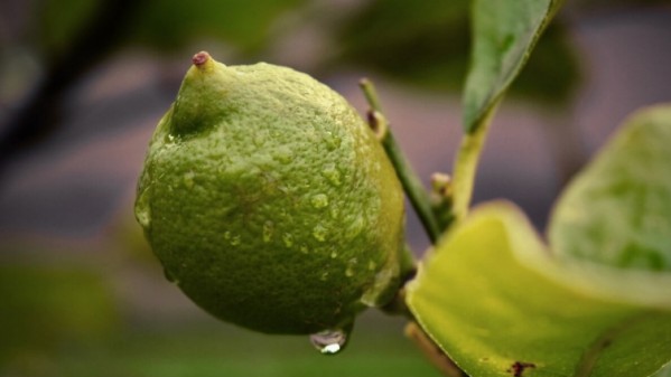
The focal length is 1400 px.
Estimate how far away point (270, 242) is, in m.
0.284
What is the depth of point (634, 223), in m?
0.400
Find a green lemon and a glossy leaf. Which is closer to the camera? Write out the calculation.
Green lemon: pixel (270, 200), depth ≈ 28.2 cm
Glossy leaf: pixel (551, 320), depth ≈ 25.2 cm
Comparison: 25.2 < 28.2
Closer to the camera: glossy leaf
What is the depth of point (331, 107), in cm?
29.4
